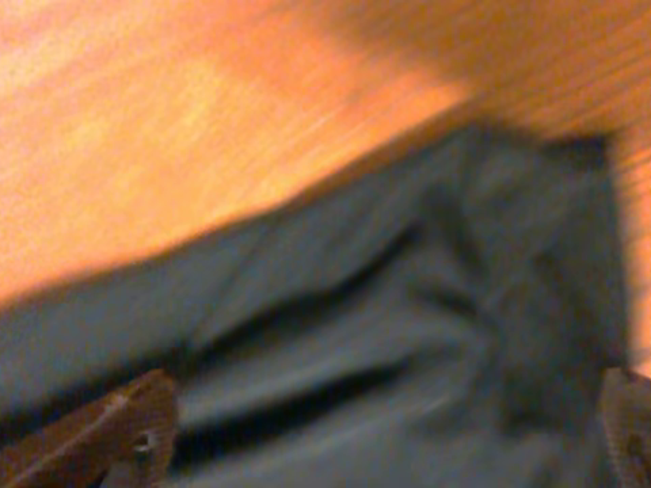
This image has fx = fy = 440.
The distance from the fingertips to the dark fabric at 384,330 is 9.8 centimetres.
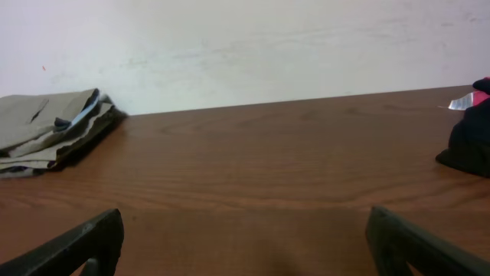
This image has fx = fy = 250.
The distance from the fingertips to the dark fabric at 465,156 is 36.4 centimetres.
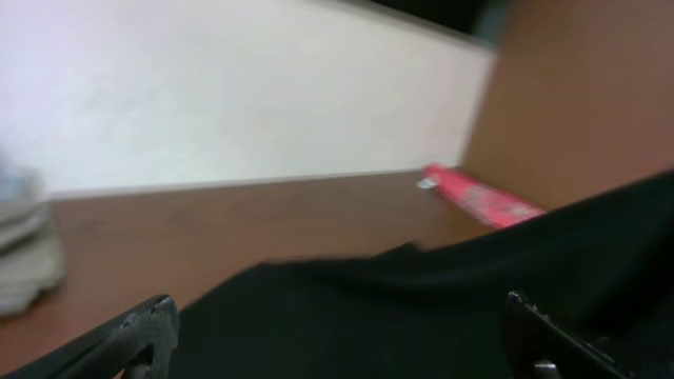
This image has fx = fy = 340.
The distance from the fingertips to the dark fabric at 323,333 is 24.7 centimetres.
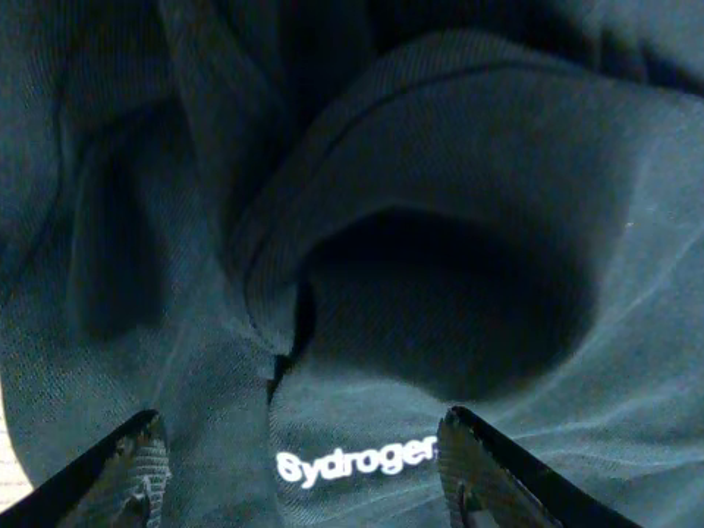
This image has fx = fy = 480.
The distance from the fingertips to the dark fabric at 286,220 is 4.3 centimetres.
